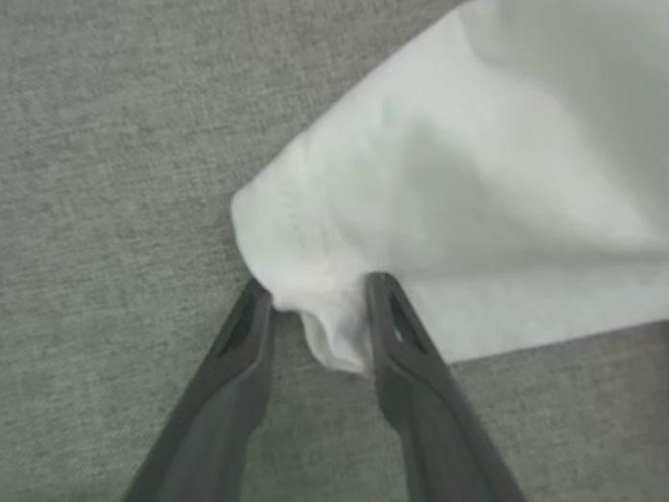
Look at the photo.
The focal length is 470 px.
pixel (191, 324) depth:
94 mm.
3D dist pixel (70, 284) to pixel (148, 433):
35 mm.
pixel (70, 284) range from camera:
91 mm.
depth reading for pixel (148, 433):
93 mm.
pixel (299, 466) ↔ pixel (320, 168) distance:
62 mm.
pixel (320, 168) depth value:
95 mm.
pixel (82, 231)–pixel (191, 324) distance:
29 mm.
